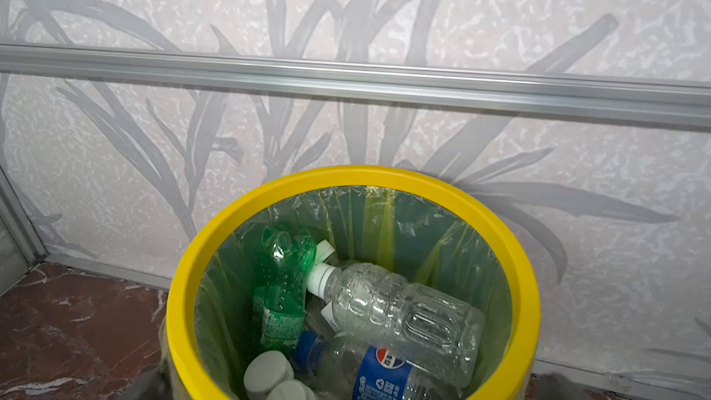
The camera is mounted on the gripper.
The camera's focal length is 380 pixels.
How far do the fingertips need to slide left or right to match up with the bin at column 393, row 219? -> 5.4 centimeters to the right
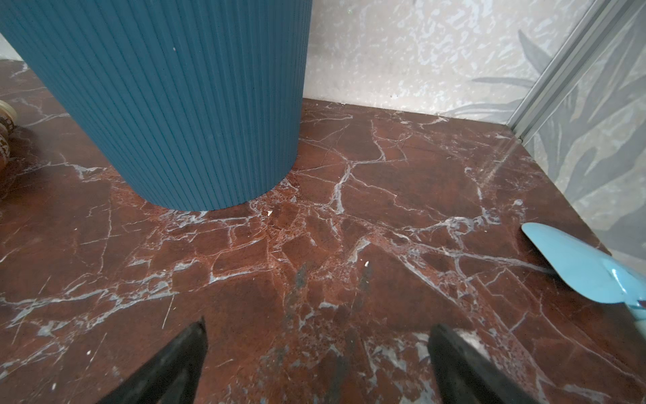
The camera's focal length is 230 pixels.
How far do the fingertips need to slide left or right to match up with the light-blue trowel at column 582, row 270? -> 22.1 centimeters to the right
